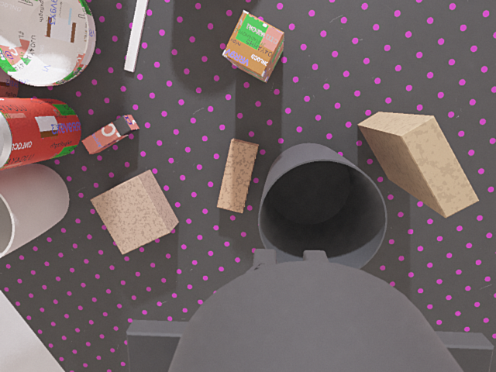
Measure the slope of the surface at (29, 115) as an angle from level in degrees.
approx. 90°
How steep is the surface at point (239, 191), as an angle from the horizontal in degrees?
approx. 0°
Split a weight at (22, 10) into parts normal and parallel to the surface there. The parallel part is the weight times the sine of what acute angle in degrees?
approx. 47°
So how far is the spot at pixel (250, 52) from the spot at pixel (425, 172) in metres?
approx. 0.165 m
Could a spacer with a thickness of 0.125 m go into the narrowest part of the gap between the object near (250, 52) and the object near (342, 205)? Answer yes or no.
no
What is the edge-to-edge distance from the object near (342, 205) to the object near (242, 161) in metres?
approx. 0.017 m
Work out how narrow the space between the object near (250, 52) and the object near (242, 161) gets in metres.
approx. 0.067 m
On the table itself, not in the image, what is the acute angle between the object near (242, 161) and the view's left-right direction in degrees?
approx. 77°
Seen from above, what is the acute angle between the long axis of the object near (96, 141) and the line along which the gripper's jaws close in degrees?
approx. 30°
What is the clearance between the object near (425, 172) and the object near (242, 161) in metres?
approx. 0.110 m
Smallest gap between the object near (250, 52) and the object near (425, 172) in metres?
approx. 0.109 m
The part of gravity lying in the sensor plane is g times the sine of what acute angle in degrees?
approx. 13°
